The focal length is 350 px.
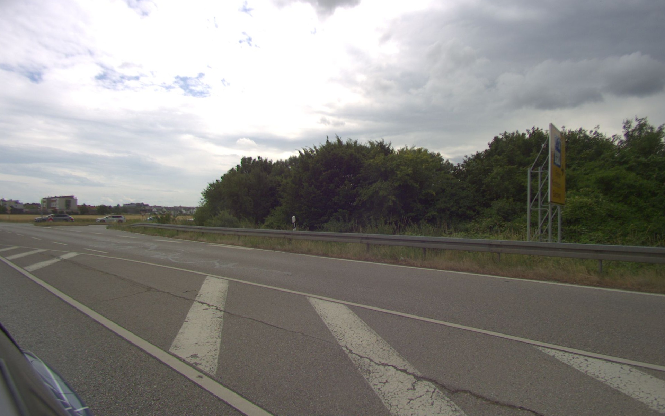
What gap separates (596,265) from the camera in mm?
7400

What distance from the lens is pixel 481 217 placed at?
1793 cm

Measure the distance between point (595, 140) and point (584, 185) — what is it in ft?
16.5

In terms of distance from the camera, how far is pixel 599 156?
717 inches

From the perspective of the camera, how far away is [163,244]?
17.1 meters

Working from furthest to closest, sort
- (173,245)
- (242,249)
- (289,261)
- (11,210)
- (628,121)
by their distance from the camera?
(11,210) > (628,121) > (173,245) > (242,249) > (289,261)

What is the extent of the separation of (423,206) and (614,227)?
8.78 metres

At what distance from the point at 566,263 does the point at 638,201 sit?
33.7ft

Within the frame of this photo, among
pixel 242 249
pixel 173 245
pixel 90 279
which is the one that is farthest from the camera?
pixel 173 245

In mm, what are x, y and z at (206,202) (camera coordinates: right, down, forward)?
(-10709, -390, 30707)

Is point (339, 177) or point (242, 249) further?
point (339, 177)

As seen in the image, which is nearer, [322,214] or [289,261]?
[289,261]

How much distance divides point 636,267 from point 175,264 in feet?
39.6

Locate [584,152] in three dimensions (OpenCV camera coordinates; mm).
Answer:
(13359, -2753, 17924)

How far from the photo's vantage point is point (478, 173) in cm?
1959

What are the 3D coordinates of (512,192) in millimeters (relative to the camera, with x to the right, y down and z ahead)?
(9222, -690, 17182)

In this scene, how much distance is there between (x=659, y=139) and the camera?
1686cm

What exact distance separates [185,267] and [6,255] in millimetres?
9172

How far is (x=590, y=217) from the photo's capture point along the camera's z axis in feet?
47.0

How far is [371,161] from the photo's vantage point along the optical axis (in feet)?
67.3

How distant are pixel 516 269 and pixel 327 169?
52.9 ft

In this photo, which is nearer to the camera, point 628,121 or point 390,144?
point 628,121

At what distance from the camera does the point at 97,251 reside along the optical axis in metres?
14.4
